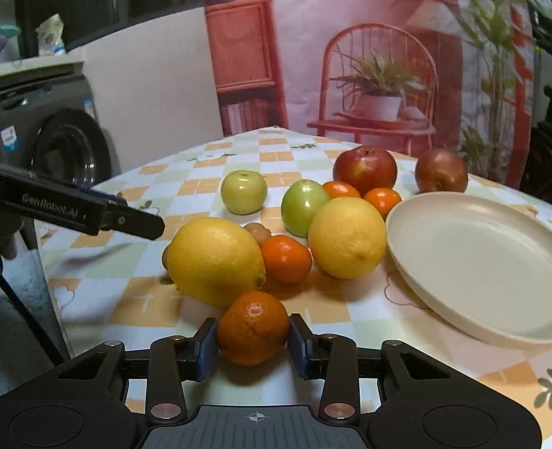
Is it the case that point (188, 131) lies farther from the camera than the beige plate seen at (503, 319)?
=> yes
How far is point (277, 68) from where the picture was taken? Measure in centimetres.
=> 82.0 centimetres
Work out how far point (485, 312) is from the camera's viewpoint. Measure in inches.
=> 6.2 inches
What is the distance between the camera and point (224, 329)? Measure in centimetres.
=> 12.1 centimetres
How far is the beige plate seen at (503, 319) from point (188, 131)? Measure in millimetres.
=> 1276 millimetres
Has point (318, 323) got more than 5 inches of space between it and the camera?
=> yes
